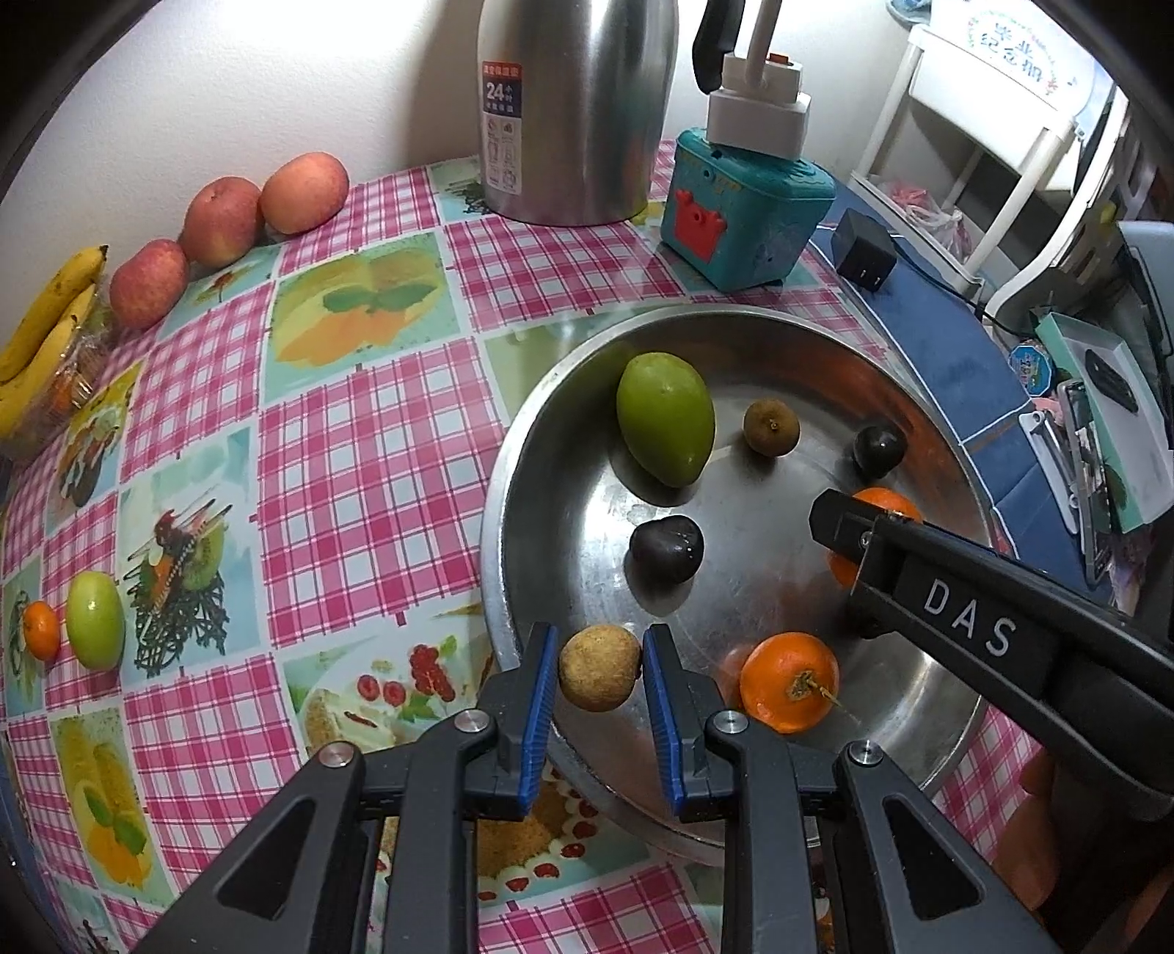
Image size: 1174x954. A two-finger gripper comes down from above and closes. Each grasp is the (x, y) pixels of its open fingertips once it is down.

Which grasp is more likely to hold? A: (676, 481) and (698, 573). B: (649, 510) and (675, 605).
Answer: B

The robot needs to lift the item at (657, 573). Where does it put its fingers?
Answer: [[611, 516], [710, 594]]

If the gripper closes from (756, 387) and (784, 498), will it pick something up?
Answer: Yes

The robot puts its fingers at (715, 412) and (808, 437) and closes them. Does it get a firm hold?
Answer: Yes

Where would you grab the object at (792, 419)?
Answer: [[722, 404], [804, 472]]

